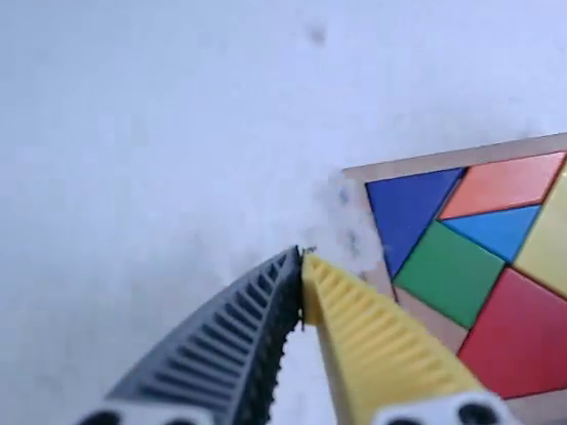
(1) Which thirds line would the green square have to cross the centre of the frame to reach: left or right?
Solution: Left.
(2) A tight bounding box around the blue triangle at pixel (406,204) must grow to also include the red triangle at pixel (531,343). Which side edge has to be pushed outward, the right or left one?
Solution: Right.
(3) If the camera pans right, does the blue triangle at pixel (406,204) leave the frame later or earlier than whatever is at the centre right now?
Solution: Later.
